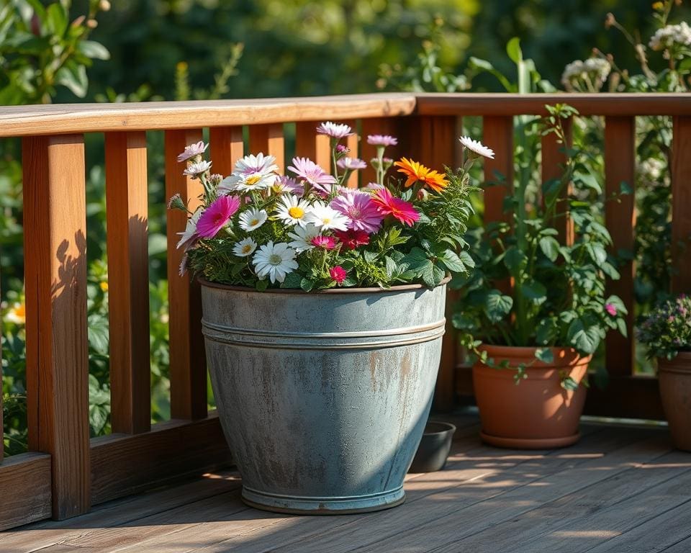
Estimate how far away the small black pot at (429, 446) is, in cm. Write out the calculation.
Edge pixels: (444, 422), (424, 473)
Actual size ≈ 13.4 cm
Size in pixels = √((444 − 424)² + (473 − 422)²) = 55 px
Focal length ≈ 2200 px
Depth = focal length × actual size ÷ size in pixels = 2200 × 13.4 ÷ 55 = 536.0 cm
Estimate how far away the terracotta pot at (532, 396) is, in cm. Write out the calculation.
Edge pixels: (473, 390), (586, 390)
Actual size ≈ 30.0 cm
Size in pixels = 586 − 473 = 113 px
Depth = focal length × actual size ÷ size in pixels = 2200 × 30.0 ÷ 113 = 584.1 cm
